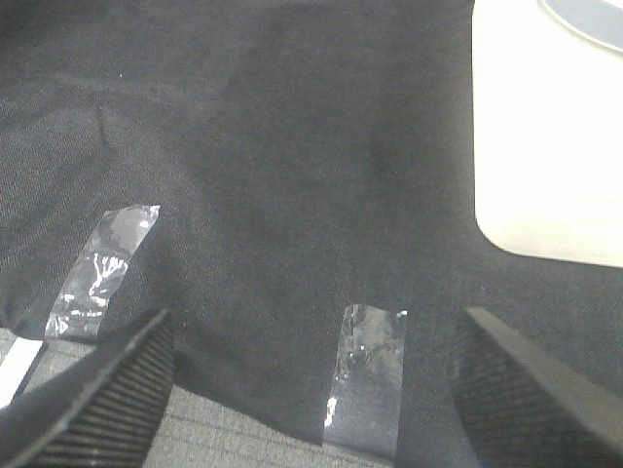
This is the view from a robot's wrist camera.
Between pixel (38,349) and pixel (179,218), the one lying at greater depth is pixel (179,218).
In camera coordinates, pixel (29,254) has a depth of thirty-eight centimetres.
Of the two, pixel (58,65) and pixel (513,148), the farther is pixel (58,65).
